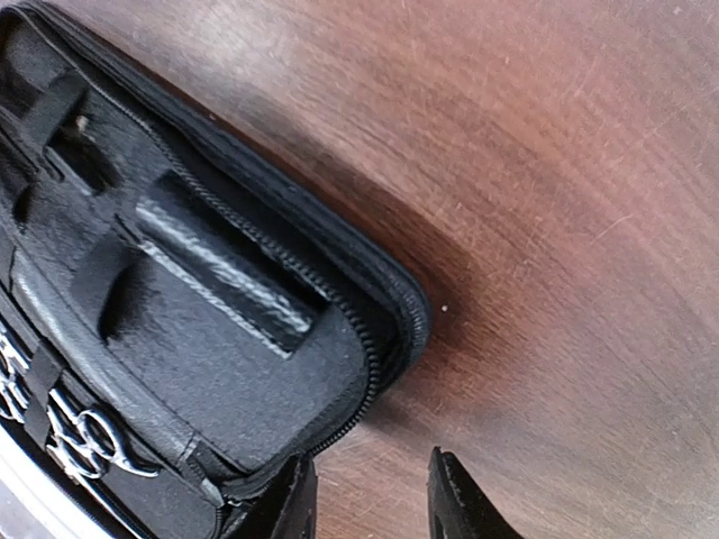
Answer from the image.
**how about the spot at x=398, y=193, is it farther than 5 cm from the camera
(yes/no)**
Yes.

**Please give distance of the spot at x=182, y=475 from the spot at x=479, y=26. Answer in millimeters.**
~178 mm.

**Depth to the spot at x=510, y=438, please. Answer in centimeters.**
~10.1 cm.

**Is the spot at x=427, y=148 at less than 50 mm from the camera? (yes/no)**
No.

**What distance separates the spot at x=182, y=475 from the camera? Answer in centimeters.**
~12.3 cm.

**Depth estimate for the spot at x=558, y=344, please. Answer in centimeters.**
~9.2 cm.

